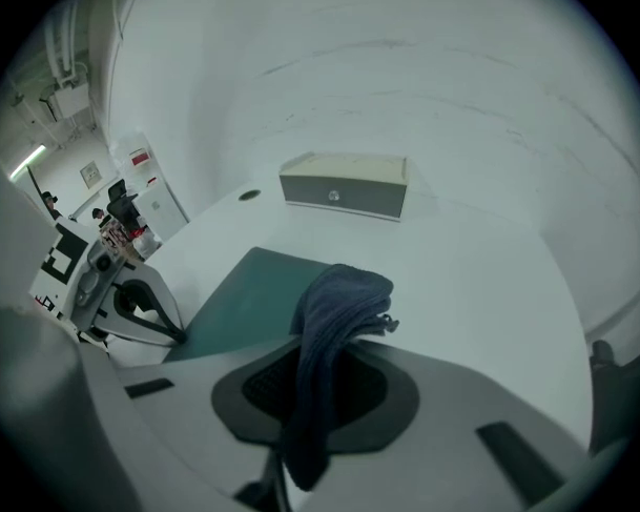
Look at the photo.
Looking at this photo, what's the depth of the cloth near (x=333, y=305) in mm? Return JSON.
Answer: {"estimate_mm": 91}
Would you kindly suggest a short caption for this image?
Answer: Gripper holding a dark blue cloth
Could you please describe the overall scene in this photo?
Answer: A gripper is holding a dark blue cloth over a white table, with a flat, dark teal rectangular item lying beneath it. A box with a grey front and a small round knob sits near the back of the table against a white wall. On the left, part of a room with equipment and people is visible in the background.
Find which of the surface at (x=290, y=162) and the surface at (x=225, y=141) lies farther from the camera. Return JSON.
Answer: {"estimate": "surface at (x=225, y=141)"}
